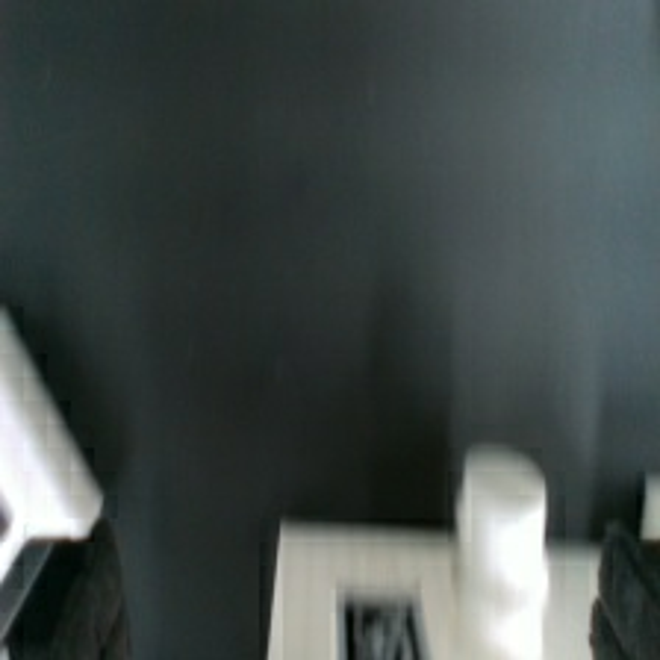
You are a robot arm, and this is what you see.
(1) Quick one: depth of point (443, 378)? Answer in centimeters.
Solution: 15.6 cm
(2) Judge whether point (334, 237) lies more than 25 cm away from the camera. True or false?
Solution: False
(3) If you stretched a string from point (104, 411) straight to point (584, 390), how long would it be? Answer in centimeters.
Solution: 16.0 cm
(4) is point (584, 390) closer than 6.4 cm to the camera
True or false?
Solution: False
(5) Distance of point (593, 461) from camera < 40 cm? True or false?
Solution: True
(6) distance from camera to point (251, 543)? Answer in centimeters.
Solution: 16.1 cm
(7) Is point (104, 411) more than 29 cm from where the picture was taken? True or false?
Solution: False
